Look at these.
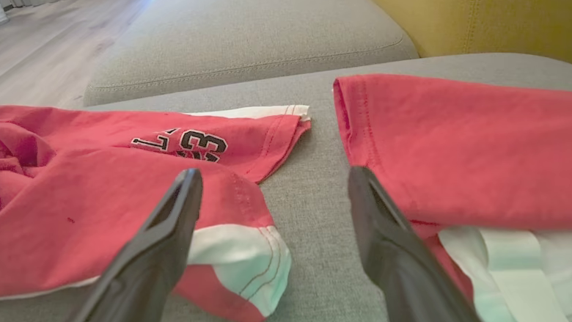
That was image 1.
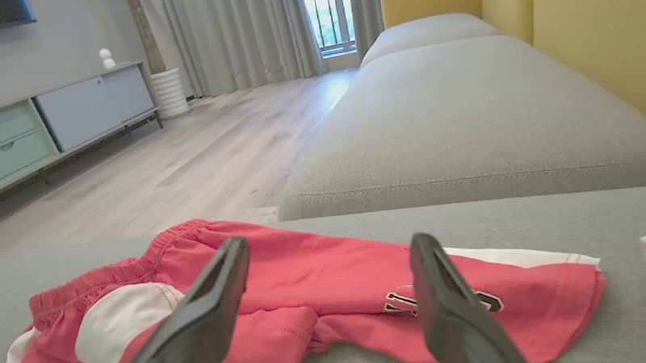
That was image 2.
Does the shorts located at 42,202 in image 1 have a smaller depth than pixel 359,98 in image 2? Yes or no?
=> Yes
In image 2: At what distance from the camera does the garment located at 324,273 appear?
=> 0.285 m
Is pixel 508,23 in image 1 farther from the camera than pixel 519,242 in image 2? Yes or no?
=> Yes
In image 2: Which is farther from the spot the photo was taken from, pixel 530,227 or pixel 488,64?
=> Pixel 488,64
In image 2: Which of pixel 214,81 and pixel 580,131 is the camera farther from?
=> Pixel 214,81
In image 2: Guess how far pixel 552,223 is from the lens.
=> 0.319 m
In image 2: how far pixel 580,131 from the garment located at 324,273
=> 0.440 m
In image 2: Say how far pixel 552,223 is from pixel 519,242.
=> 0.043 m
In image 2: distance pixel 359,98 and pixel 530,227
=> 0.664 m
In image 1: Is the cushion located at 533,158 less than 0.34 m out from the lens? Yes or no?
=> Yes
